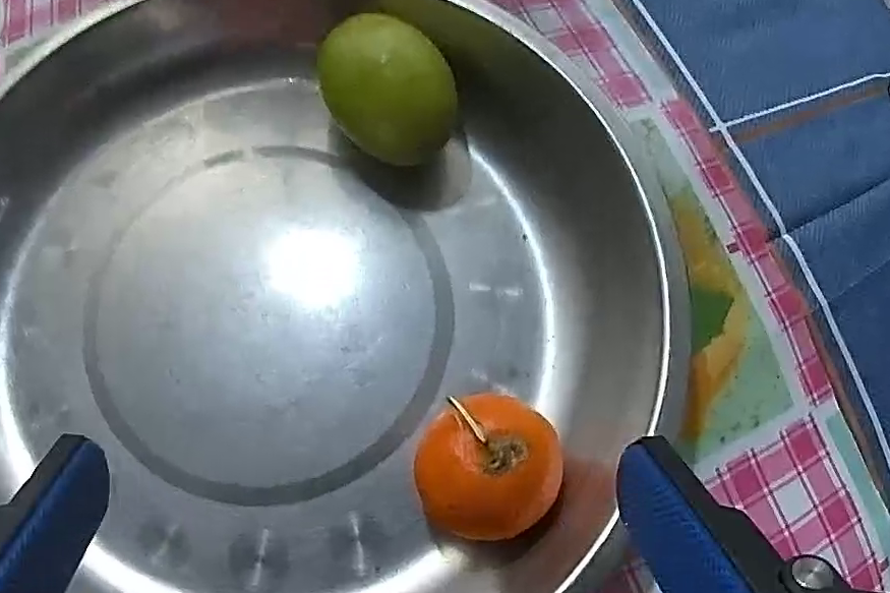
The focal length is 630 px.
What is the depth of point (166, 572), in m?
0.15
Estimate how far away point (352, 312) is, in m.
0.18
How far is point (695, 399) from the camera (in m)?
0.16
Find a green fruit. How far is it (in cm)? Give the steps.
Location: (387, 81)
Endpoints: (344, 132), (433, 42)
Size in the image = sqrt((433 - 344)^2 + (132 - 42)^2) = 127 px
True size: about 3.8 cm
Distance from the camera = focal length * true size / size in the image = 630 * 3.8 / 127 = 18.9 cm
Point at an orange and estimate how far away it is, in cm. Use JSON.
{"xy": [499, 486], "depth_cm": 13.0}
